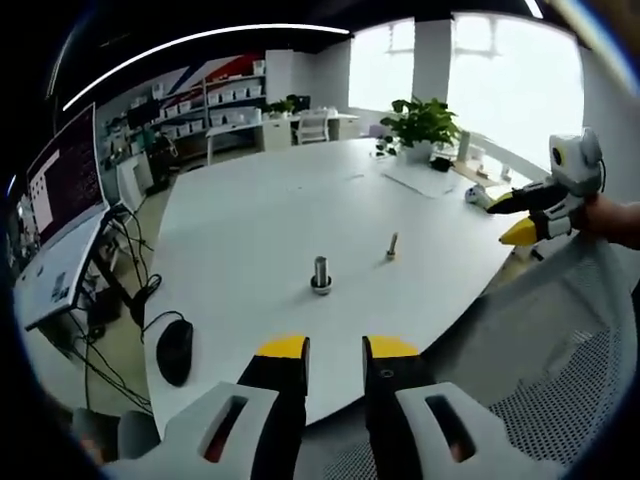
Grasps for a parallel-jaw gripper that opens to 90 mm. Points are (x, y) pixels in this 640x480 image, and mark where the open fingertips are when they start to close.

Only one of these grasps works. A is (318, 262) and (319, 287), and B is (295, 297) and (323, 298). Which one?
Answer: A

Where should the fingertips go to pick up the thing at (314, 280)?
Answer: [[306, 265], [335, 284]]

